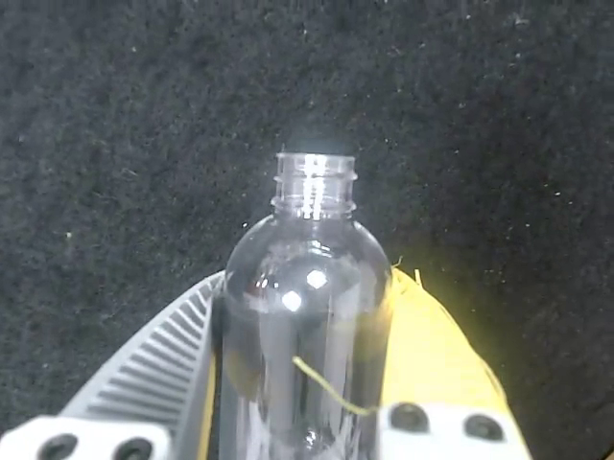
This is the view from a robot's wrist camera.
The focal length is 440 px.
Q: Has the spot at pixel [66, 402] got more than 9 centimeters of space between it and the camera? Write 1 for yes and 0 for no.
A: 1
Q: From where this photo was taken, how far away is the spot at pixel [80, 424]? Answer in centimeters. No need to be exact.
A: 7
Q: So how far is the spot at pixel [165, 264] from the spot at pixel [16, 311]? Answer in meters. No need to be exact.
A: 0.04
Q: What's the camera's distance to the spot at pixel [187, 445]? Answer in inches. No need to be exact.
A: 3
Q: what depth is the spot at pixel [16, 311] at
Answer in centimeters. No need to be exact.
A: 12
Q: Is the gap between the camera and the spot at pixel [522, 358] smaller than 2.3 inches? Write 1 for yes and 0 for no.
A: 0
